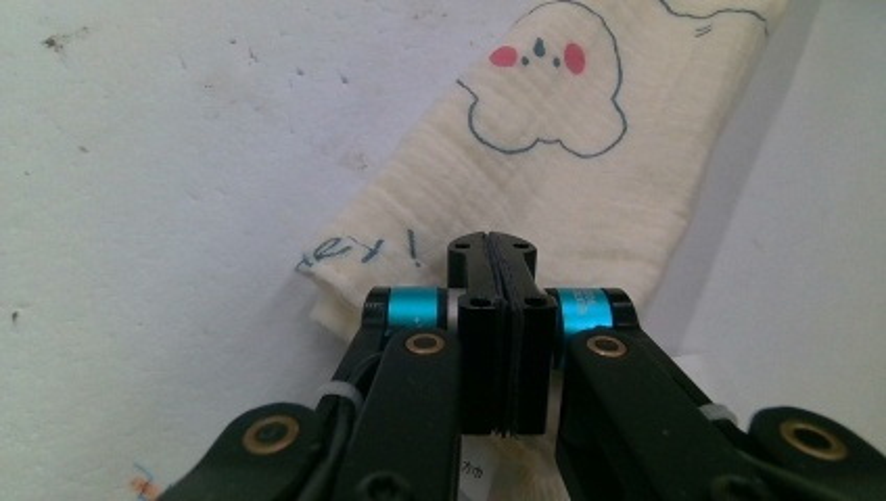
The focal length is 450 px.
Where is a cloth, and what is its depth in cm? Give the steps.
Position in the image: (554, 153)
Endpoints: (458, 79), (666, 260)
Size in the image = √((666 - 458)² + (260 - 79)²) = 276 px
Real size ≈ 7.2 cm
Depth = focal length × real size / size in the image = 450 × 7.2 / 276 = 11.7 cm
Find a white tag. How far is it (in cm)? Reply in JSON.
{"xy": [477, 464], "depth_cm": 8.2}
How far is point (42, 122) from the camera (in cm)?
12.6
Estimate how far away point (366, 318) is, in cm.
8.1
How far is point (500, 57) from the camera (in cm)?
12.7
